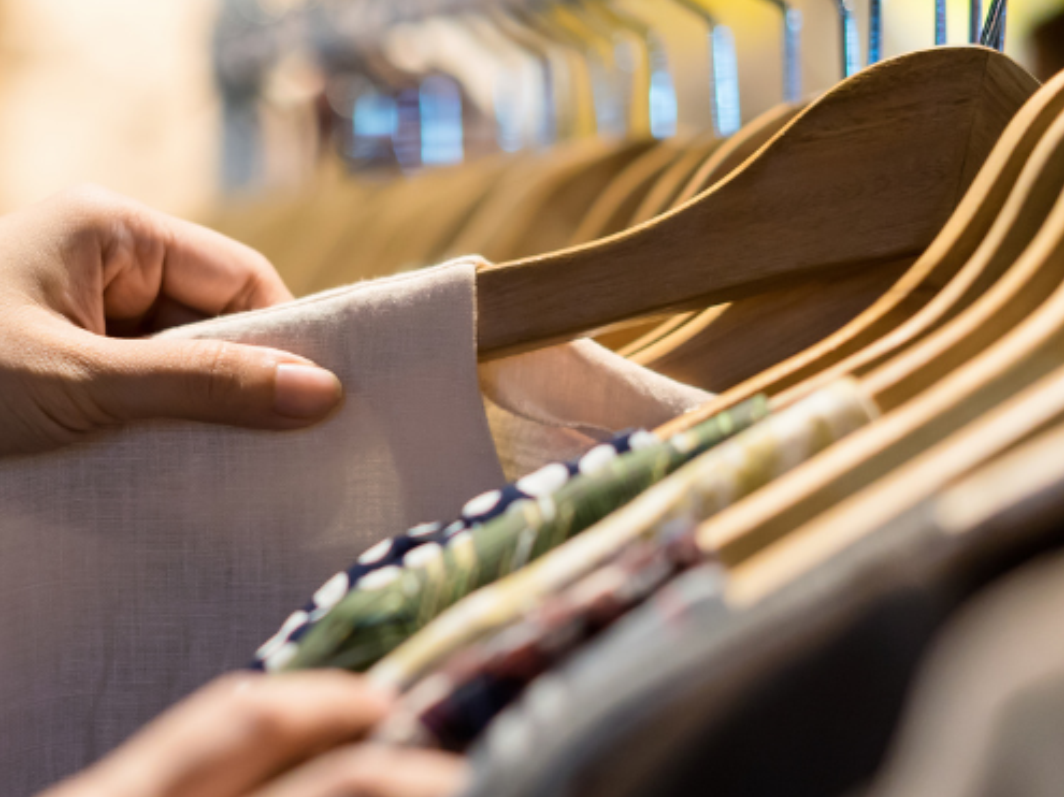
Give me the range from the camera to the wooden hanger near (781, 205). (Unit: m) The distance from the camera to the wooden hanger near (781, 205) is 0.645 m.
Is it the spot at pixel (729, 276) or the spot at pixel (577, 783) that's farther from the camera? Of the spot at pixel (729, 276) and the spot at pixel (577, 783), the one with the larger depth is the spot at pixel (729, 276).
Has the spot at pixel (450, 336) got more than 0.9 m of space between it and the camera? no
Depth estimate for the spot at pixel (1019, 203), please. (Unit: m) From the look of it, the spot at pixel (1019, 203) is 0.611 m from the camera.
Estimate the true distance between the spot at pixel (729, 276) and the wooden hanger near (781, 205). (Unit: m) The estimated distance from the wooden hanger near (781, 205) to the spot at pixel (729, 276) is 0.020 m.
